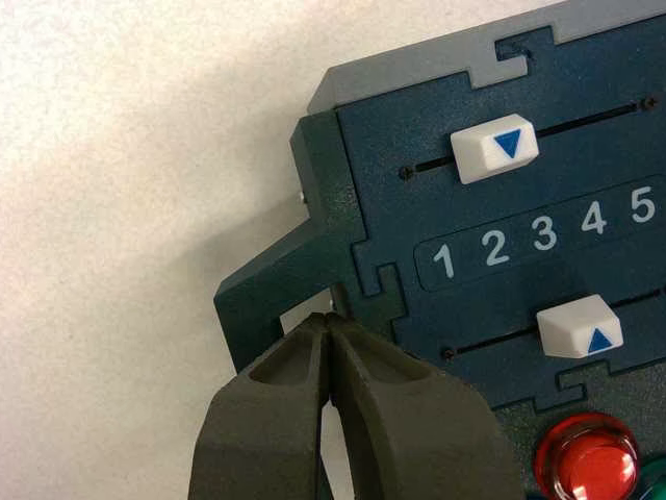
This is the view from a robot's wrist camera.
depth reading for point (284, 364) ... 3.9 inches
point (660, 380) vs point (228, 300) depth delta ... 0.9 inches
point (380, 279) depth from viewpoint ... 5.3 inches
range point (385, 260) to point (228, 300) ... 1.9 inches
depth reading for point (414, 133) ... 5.0 inches
